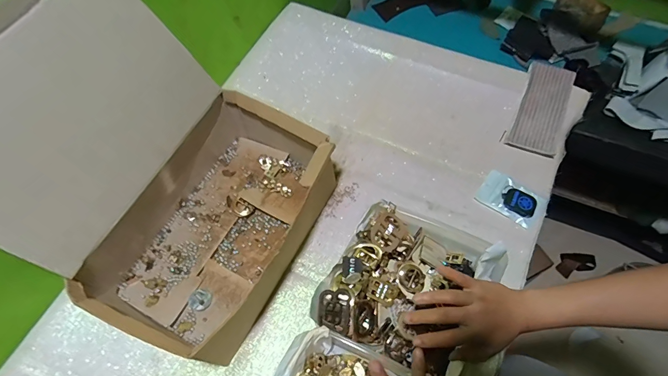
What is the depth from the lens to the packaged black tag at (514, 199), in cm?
59.2
